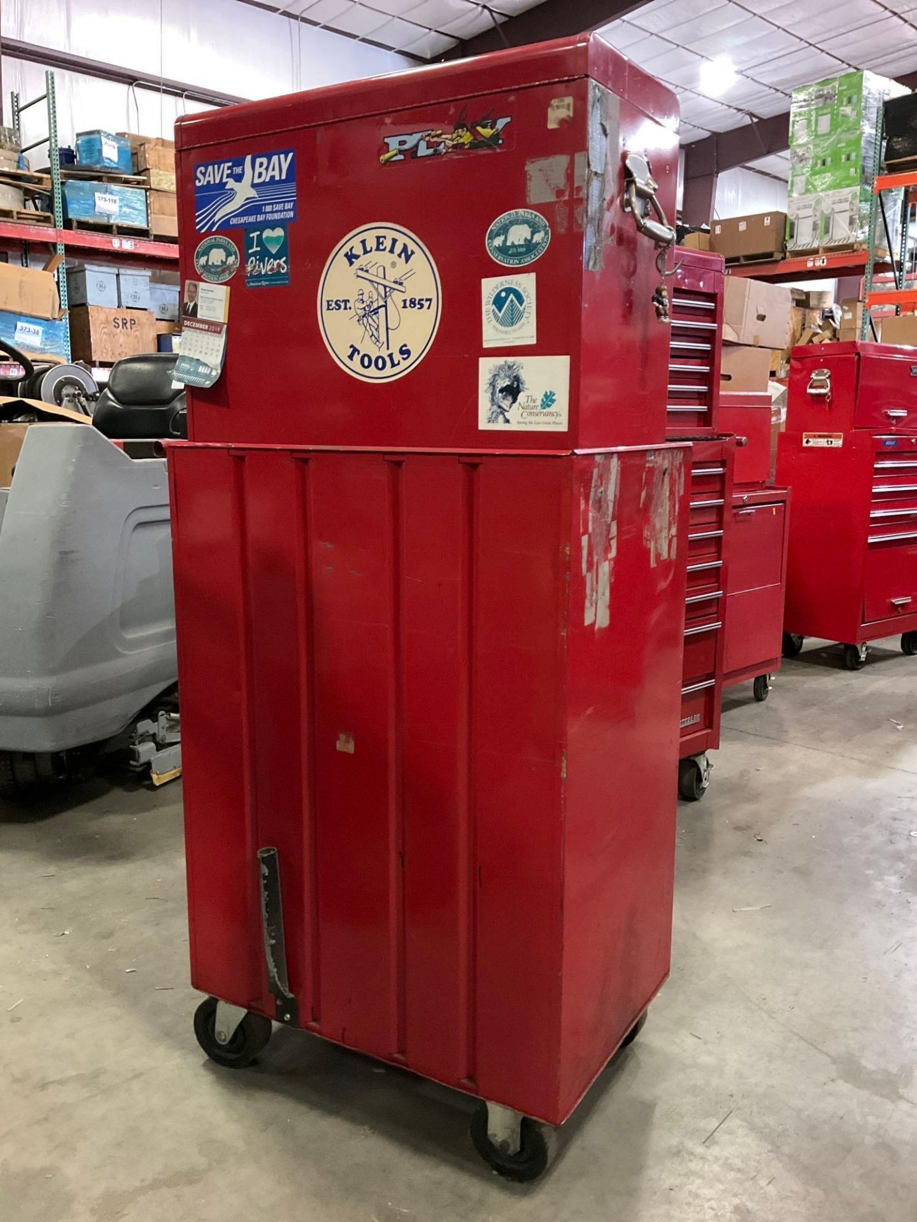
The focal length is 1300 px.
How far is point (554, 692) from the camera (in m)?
1.667
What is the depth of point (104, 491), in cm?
289.7
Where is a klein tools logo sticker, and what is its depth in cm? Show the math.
Position in the image: (379, 302)
Opposite edges: (374, 380), (384, 224)
Apparent size = √((384 − 374)² + (380 − 224)²) = 156 px
Physical size ≈ 20.9 cm
Depth = focal length × physical size / apparent size = 1300 × 20.9 / 156 = 174.2 cm
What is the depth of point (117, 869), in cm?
279.0
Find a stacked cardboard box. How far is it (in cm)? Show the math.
Position in the image: (752, 333)
Opposite edges: (744, 390), (760, 280)
Apparent size = √((760 − 744)² + (390 − 280)²) = 111 px
Physical size ≈ 35.3 cm
Depth = focal length × physical size / apparent size = 1300 × 35.3 / 111 = 413.4 cm
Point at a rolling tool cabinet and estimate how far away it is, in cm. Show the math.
Position in the image: (434, 573)
Opposite edges: (443, 69), (477, 1146)
Apparent size = √((477 − 443)² + (1146 − 69)²) = 1078 px
Physical size ≈ 147.9 cm
Depth = focal length × physical size / apparent size = 1300 × 147.9 / 1078 = 178.4 cm
